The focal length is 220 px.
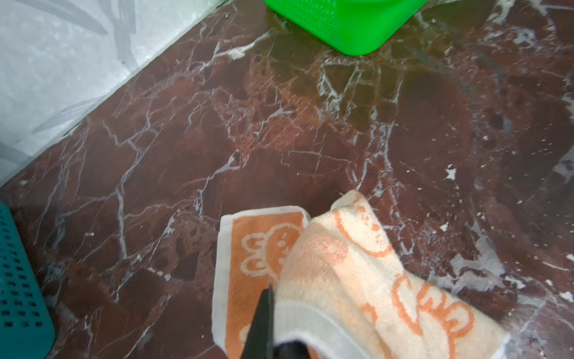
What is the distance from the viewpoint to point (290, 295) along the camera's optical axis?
8.7 centimetres

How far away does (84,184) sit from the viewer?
0.27 metres

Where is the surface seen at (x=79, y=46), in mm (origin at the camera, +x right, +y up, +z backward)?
(-285, 170, -289)

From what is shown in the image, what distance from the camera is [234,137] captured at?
0.26 metres

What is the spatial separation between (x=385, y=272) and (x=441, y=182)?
0.12m

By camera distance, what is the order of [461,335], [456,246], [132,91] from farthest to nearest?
[132,91], [456,246], [461,335]

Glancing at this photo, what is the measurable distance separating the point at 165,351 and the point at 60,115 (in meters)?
0.35

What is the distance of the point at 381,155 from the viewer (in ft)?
0.77

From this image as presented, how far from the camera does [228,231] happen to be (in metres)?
0.23

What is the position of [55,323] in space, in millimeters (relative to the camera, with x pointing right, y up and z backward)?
(-232, -134, -215)

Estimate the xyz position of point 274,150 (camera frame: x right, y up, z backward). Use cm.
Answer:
(-1.4, 3.0, -25.0)

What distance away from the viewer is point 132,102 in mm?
303

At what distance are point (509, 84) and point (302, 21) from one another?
0.24 meters

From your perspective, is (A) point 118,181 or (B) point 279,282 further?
(A) point 118,181

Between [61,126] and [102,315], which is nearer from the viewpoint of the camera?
[102,315]

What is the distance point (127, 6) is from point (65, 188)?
0.25 meters

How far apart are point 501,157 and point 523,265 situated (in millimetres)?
90

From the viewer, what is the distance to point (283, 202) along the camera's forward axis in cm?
22.9

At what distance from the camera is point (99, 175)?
26.8 centimetres

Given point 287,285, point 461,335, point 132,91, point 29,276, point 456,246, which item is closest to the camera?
point 287,285

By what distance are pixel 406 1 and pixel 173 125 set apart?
0.941 ft

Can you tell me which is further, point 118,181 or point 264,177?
point 118,181

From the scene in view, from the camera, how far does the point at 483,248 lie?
0.20 meters
